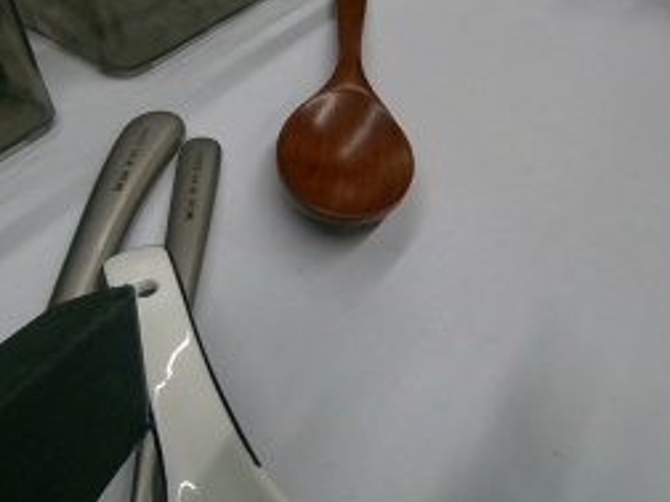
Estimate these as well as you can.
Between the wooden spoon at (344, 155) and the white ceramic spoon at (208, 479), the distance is 0.10 m.
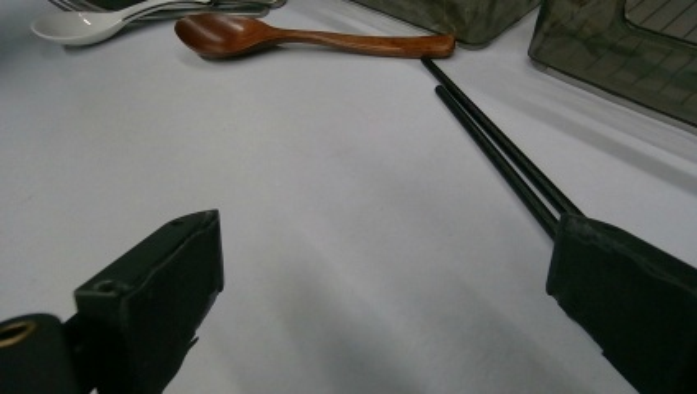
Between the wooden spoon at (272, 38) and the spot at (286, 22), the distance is 0.04 m.
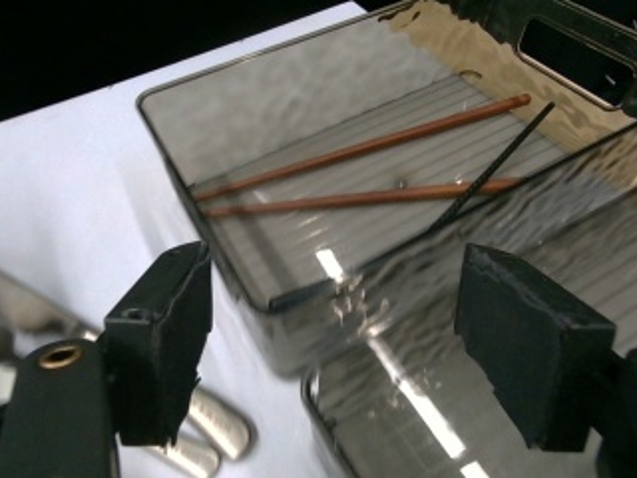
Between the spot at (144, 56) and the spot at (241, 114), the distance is 0.24 m.
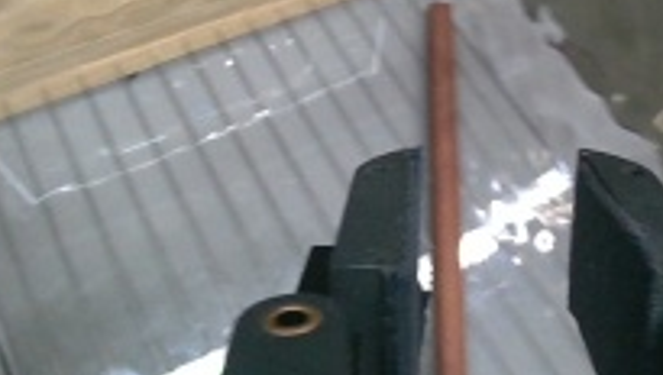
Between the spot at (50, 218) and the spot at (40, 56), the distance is 0.05 m.
